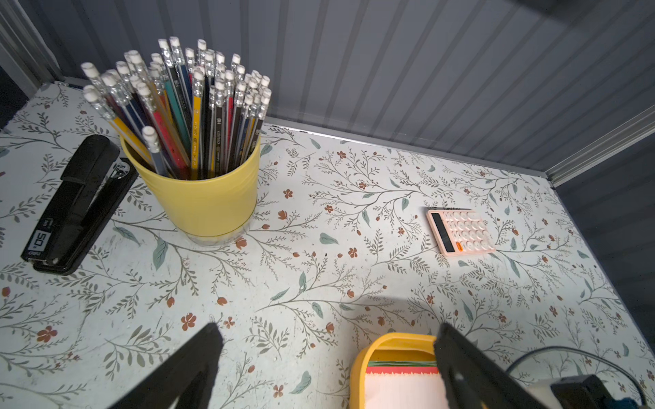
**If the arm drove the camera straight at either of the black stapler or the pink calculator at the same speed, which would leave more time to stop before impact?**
The pink calculator

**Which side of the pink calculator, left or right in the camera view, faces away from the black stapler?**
Right

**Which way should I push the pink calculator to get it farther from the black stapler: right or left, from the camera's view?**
Right

